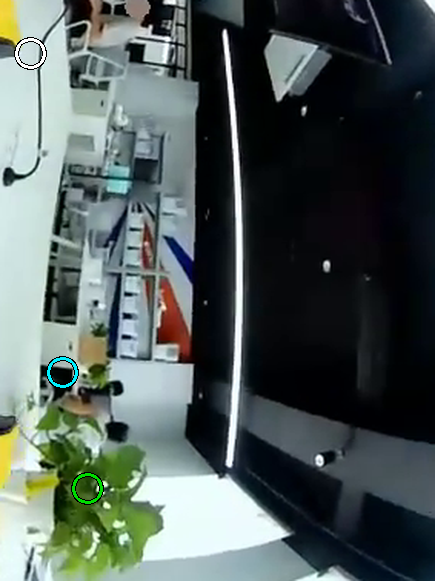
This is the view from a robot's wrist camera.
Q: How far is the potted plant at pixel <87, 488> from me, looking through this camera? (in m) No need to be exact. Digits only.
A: 0.5
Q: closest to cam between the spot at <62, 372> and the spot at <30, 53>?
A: spot at <30, 53>
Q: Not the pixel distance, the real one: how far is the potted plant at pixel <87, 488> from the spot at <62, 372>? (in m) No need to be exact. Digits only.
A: 2.7
